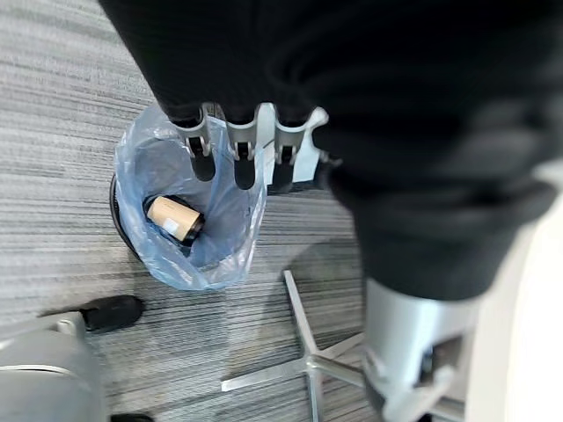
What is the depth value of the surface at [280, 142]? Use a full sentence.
The estimated depth of the surface at [280, 142] from the camera is 13.5 cm.
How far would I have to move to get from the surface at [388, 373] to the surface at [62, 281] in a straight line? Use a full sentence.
The surface at [62, 281] lies at a distance from the surface at [388, 373] of about 61.7 cm.
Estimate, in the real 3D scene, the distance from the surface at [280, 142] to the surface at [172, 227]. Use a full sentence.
The Euclidean distance from the surface at [280, 142] to the surface at [172, 227] measures 47.9 cm.
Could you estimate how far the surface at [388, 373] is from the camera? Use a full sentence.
The z-distance from the camera to the surface at [388, 373] is 7.8 cm.
